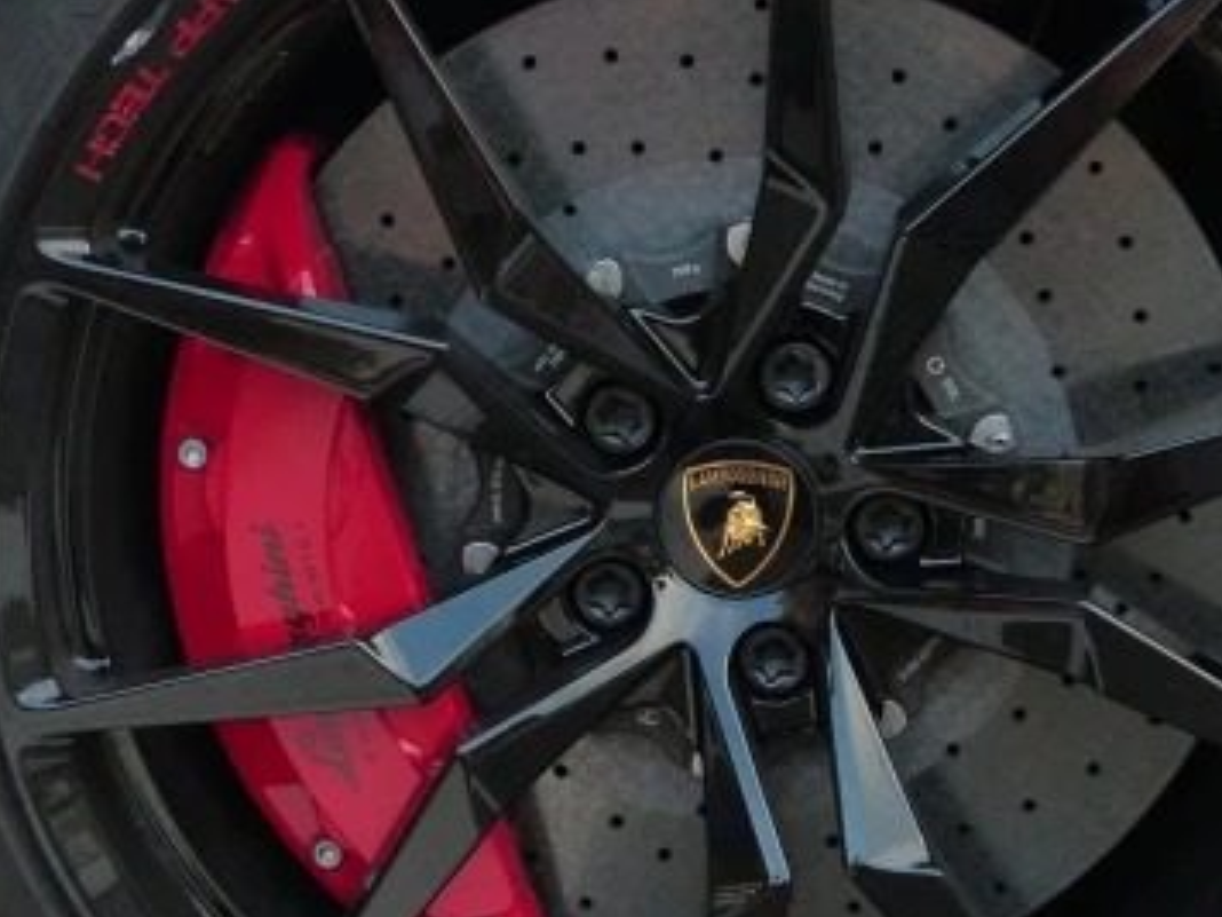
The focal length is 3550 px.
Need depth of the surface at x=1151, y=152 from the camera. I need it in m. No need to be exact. 1.3 meters
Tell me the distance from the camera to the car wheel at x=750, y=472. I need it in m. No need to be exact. 1.3 meters
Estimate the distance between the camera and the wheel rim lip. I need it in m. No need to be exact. 1.3 meters
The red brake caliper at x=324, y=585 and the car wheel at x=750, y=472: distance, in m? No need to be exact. 0.2 meters
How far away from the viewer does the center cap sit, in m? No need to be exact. 1.3 meters
